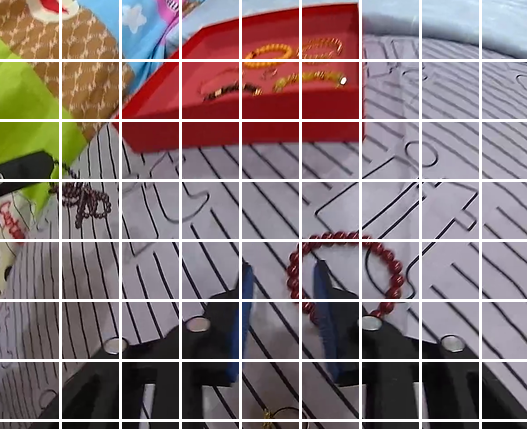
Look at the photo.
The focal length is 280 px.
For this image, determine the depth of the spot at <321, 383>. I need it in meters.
About 0.122 meters from the camera.

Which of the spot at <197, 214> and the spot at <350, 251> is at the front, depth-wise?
The spot at <350, 251> is in front.

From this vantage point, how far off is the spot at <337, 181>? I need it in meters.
Roughly 0.185 meters from the viewpoint.

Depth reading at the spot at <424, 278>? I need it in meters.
Maybe 0.132 meters.

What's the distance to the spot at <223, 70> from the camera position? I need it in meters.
I'd estimate 0.330 meters.

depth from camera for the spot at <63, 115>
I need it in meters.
Its depth is about 0.318 meters.

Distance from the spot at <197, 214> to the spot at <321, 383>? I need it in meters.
Best guess: 0.144 meters.

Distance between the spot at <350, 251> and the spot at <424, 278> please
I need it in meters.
They're about 0.047 meters apart.

